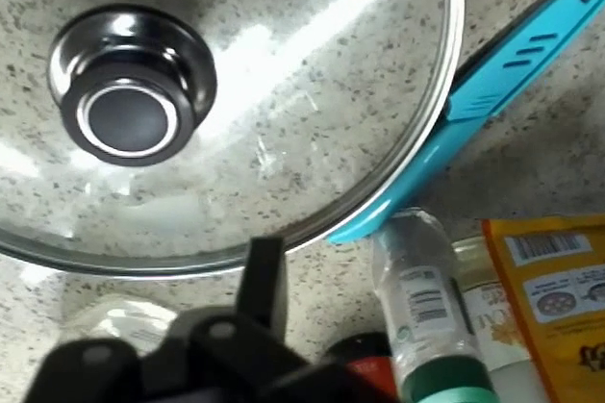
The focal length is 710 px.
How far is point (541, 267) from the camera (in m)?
0.368
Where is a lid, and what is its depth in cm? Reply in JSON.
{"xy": [115, 47], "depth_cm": 24.7}
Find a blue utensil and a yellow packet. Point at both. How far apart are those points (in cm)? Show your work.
Blue utensil: at (509, 63), depth ≈ 31.8 cm
Yellow packet: at (581, 265), depth ≈ 36.5 cm
Offset in the image plane ≈ 10.7 cm
Depth offset = 36.5 - 31.8 = 4.7 cm
Straight-line distance = sqrt(offset in the image plane^2 + depth offset^2) = sqrt(10.7^2 + 4.7^2) = 11.7 cm
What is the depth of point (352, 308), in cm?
42.5
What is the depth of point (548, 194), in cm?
38.5
